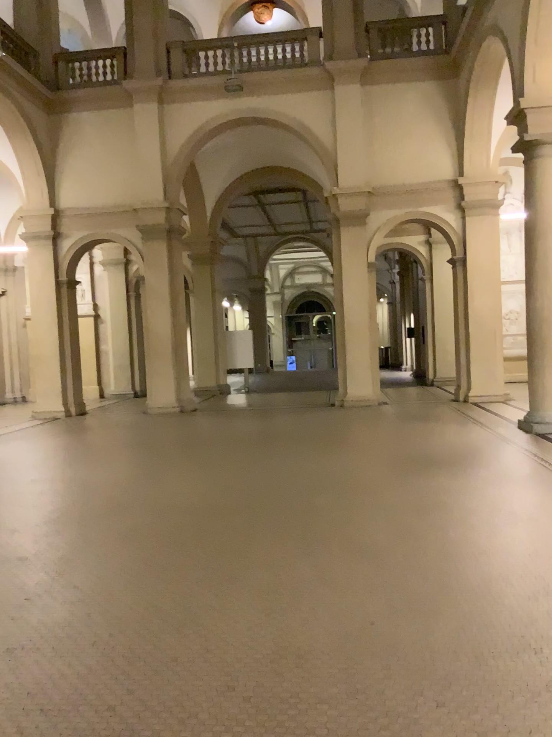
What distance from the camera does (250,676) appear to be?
8.75 feet

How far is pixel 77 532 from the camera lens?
15.7ft

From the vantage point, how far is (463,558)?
3.94 metres

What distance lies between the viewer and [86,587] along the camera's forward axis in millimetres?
3732

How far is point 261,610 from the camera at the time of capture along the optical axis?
10.9 ft

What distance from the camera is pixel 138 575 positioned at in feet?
12.8

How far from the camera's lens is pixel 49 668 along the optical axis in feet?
9.25

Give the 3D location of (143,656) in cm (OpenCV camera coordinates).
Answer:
(-62, 139, 288)

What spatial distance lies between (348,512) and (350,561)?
3.37 ft

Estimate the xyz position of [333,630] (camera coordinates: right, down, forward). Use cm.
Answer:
(29, 135, 306)

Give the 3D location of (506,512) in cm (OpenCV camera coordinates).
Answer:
(181, 119, 480)

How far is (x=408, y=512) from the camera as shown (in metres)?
4.92

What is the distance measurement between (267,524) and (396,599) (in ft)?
5.28

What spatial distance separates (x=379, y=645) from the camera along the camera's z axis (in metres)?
2.90
